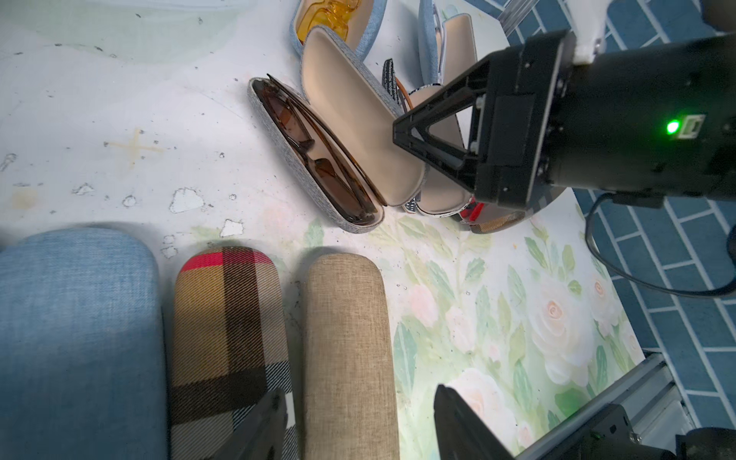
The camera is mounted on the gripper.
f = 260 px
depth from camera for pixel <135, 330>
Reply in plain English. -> About 12.9 cm from the camera.
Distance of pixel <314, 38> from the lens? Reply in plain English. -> 21.4 cm.
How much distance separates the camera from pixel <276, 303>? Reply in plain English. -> Looks like 16.3 cm.
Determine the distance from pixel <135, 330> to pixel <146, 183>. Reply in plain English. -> Estimated: 10.0 cm.
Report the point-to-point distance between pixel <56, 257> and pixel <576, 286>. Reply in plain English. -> roughly 55.1 cm
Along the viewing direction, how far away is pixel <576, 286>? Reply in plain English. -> I'd estimate 39.3 cm.
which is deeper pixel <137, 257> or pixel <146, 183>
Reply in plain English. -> Probably pixel <146, 183>.
